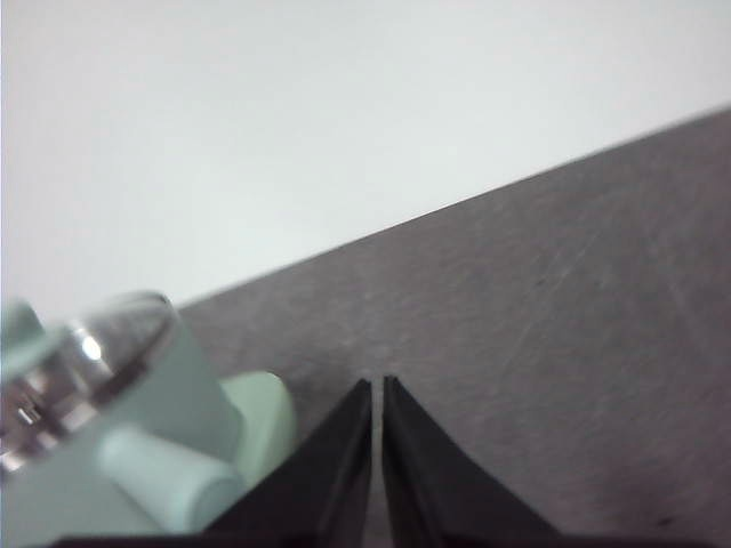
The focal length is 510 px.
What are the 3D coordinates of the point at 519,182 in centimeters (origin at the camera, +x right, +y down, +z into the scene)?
(19.7, -12.3, 70.4)

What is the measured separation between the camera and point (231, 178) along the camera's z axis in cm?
72.9

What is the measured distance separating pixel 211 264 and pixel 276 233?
0.116 m

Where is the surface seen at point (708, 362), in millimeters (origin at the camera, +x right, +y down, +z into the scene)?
(196, 53, 304)

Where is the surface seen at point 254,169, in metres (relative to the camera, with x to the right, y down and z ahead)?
(-0.169, -0.144, 0.722)

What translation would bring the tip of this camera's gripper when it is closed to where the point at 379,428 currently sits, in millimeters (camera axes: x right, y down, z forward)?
(3, 83, 246)

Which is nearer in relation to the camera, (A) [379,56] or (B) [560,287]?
(B) [560,287]

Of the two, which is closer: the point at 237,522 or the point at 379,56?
the point at 237,522

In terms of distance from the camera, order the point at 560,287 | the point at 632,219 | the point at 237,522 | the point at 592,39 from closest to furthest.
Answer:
the point at 237,522
the point at 560,287
the point at 632,219
the point at 592,39

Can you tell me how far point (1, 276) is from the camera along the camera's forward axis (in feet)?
2.618

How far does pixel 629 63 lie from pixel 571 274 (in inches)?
13.69

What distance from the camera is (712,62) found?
24.57 inches

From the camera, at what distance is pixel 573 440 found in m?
0.294

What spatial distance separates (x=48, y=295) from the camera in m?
0.813

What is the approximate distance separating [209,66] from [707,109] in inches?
24.98

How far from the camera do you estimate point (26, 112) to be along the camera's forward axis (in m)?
0.694

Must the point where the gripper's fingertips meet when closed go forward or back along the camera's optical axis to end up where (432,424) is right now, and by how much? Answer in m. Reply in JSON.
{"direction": "back", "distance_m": 0.027}

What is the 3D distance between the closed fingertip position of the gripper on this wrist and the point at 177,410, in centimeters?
19.1

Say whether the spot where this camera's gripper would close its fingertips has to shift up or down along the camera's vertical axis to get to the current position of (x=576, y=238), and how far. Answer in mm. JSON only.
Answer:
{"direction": "up", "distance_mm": 63}

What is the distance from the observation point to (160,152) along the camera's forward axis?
2.350 ft

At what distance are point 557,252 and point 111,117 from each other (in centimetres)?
59.8

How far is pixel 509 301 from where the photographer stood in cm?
44.6

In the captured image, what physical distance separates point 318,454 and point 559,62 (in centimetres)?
66.8

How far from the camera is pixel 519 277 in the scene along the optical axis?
1.561 feet

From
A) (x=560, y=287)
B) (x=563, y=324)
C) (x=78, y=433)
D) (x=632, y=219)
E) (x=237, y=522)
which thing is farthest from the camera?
(x=632, y=219)

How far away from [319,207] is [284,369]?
1.006 feet

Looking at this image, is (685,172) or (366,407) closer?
(366,407)
